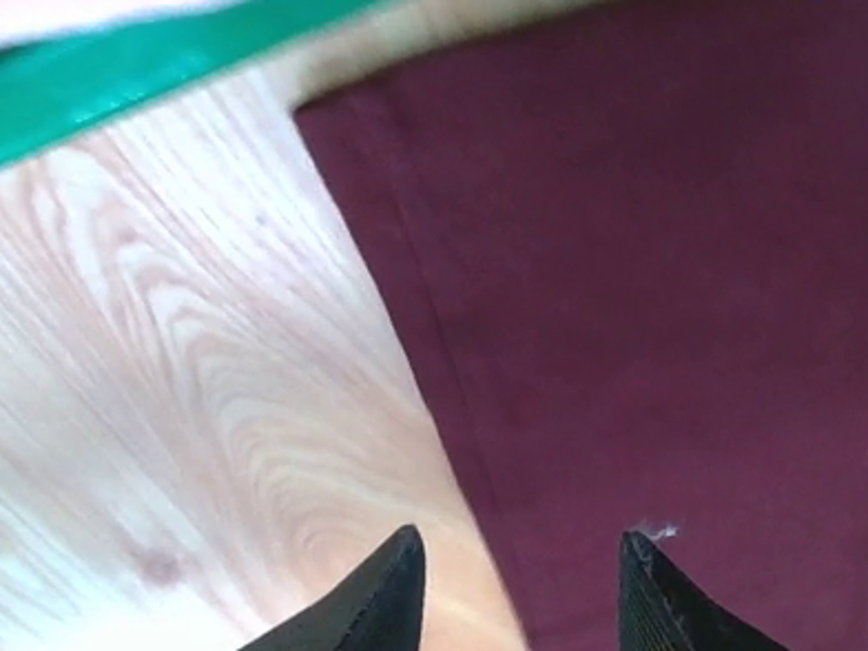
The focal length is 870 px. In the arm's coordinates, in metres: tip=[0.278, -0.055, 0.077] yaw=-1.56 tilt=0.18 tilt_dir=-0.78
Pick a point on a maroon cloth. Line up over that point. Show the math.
Maroon cloth: at (767, 264)
Going straight down, the gripper lands at: (483, 329)
Error right in the picture ≈ 0.064 m
Error up in the picture ≈ 0.014 m
Picture right, in the arm's axes = (cos(yaw), sin(yaw)) = (cos(-1.56), sin(-1.56)) = (0.011, -1.000)
Picture up, in the arm's axes = (-sin(yaw), cos(yaw)) = (1.000, 0.011)
Move = error right * picture right + error up * picture up = 0.064 * (0.011, -1.000) + 0.014 * (1.000, 0.011) = (0.015, -0.064) m
Goal = tip + move = (0.278, -0.055) + (0.015, -0.064) = (0.293, -0.119) m
Length of the move = sqrt(0.015^2 + (-0.064)^2) = 0.066 m
Lined up already (within 0.02 m)? 0.066 >= 0.02, so no
